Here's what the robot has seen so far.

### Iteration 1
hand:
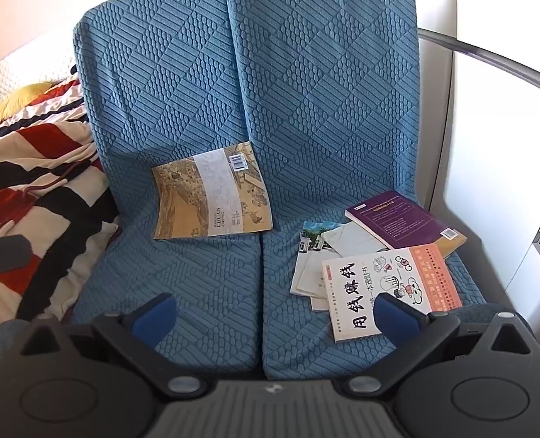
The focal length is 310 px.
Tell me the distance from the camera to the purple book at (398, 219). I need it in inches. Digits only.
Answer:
22.7

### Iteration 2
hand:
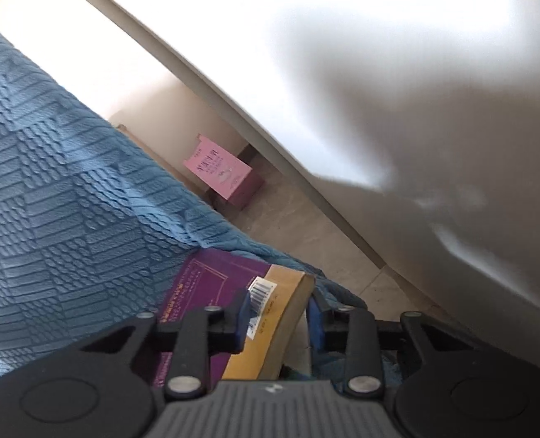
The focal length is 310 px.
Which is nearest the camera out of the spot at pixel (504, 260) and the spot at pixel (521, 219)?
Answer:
spot at pixel (521, 219)
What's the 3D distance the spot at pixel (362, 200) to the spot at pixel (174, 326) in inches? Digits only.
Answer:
9.6
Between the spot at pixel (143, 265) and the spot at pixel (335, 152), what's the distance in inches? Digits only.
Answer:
8.5
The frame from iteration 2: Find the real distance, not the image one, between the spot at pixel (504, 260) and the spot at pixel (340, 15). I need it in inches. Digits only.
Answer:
5.8

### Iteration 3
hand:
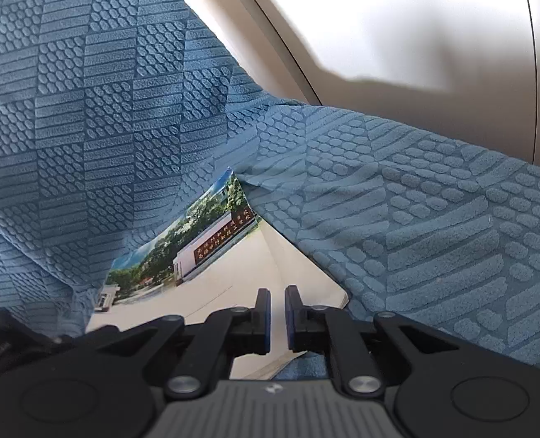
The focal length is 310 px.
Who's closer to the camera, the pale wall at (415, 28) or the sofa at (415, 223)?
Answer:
sofa
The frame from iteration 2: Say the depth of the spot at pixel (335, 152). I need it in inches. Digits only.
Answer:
8.9
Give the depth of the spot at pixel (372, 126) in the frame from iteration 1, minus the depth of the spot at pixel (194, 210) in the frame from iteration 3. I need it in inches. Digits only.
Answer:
11.0
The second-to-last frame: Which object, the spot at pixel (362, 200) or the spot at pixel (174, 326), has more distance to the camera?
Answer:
spot at pixel (362, 200)
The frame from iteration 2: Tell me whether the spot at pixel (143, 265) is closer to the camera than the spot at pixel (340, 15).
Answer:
No
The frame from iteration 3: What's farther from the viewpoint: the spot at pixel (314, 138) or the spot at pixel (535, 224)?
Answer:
spot at pixel (314, 138)
